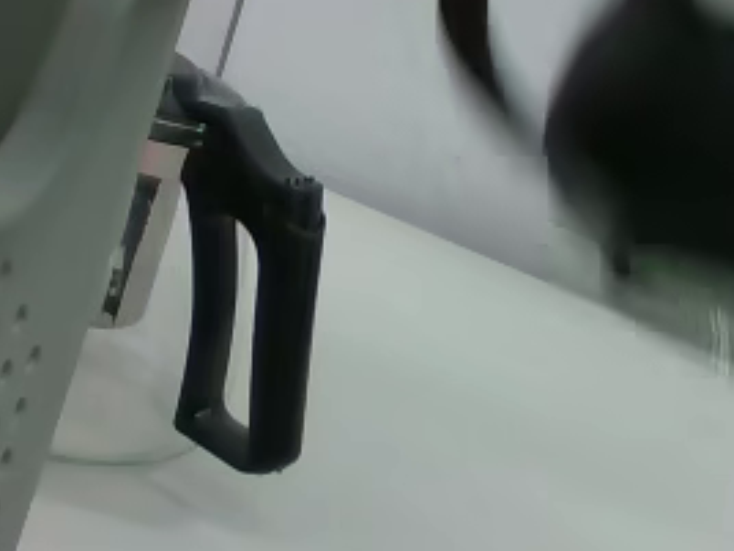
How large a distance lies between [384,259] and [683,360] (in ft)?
0.52

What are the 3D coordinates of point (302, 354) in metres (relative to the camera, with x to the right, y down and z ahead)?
(-0.019, 0.024, 0.494)

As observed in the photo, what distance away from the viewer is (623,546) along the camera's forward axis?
598mm

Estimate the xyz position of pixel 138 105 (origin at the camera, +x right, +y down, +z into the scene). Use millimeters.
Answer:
(-37, -28, 274)

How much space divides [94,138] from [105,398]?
31.3 cm

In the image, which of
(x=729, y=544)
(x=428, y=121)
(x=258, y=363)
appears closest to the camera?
(x=258, y=363)

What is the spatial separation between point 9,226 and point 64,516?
0.27m

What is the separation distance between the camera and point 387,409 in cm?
64.7

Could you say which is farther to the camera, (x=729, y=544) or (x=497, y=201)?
(x=497, y=201)

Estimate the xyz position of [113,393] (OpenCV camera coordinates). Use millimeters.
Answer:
(-87, 40, 568)

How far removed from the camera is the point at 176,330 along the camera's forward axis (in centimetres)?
64.2

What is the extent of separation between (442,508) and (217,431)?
0.11 metres

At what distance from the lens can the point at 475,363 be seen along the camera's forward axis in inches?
28.80

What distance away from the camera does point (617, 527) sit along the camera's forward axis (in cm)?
61.2

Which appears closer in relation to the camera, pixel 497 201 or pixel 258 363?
pixel 258 363

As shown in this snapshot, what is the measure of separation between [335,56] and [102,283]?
611 mm

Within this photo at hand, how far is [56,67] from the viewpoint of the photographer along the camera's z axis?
0.795ft

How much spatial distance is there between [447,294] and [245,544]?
324mm

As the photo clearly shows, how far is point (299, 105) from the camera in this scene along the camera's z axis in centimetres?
91.6

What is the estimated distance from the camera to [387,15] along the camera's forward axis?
2.916 feet

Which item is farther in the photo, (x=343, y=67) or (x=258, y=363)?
(x=343, y=67)

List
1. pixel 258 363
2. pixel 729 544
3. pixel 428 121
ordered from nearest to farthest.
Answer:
pixel 258 363 → pixel 729 544 → pixel 428 121

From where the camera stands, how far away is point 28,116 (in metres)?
0.24
